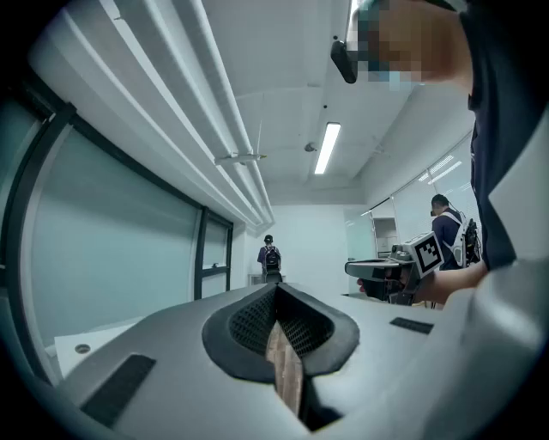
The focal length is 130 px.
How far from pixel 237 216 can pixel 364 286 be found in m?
2.150

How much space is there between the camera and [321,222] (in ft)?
11.262

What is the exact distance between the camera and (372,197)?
10.629 feet

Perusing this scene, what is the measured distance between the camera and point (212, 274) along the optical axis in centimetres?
184.7

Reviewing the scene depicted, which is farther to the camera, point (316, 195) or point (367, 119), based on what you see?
point (316, 195)

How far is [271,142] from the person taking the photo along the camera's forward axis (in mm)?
2496

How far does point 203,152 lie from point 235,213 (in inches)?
46.78

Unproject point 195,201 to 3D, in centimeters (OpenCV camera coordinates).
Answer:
(-104.6, -23.5, 150.3)

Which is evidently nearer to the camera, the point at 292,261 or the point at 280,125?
the point at 280,125

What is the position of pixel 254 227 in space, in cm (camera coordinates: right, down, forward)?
(-56.9, 19.8, 331.9)

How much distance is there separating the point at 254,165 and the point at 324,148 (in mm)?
1463

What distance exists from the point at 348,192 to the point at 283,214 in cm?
214.7

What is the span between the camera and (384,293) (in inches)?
7.38

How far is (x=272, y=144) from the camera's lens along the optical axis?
8.414 ft

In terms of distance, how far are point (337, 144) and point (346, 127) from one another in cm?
48.8

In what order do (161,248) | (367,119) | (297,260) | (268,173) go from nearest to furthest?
(161,248) → (367,119) → (297,260) → (268,173)

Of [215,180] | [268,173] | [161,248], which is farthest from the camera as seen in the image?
[268,173]

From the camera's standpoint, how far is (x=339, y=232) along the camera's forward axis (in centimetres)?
331.0

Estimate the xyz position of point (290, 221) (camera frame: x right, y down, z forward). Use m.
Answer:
(0.385, 0.044, 3.508)

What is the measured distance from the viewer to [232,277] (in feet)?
7.493

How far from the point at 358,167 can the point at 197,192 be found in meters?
3.934

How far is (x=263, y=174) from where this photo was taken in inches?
139.72

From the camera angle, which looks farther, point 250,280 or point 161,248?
point 250,280
